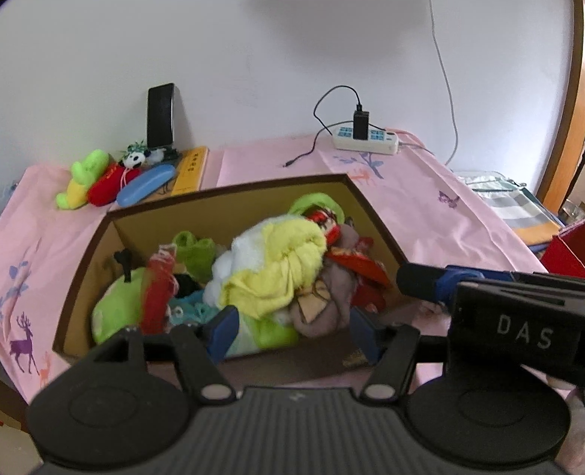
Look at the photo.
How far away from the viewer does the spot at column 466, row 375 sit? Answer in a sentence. The distance from the camera to the spot at column 466, row 375 comes out to 0.059 m.
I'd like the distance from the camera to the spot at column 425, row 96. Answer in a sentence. The distance from the camera to the spot at column 425, row 96 is 0.693 m.
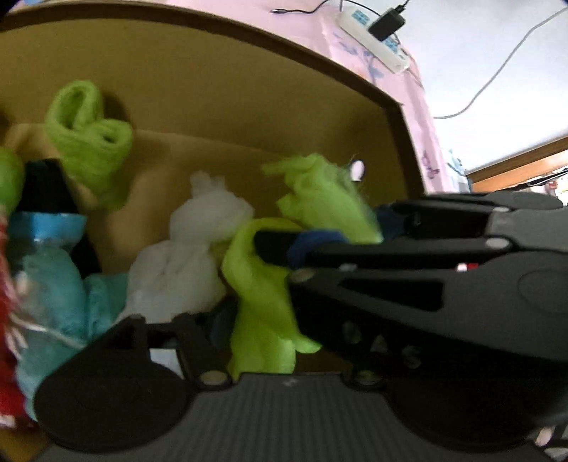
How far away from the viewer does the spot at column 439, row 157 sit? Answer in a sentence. The distance from the camera to the spot at column 439, row 157 comes out to 0.421 m.
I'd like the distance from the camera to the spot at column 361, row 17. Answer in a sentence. The distance from the camera to the spot at column 361, row 17 is 0.359 m.
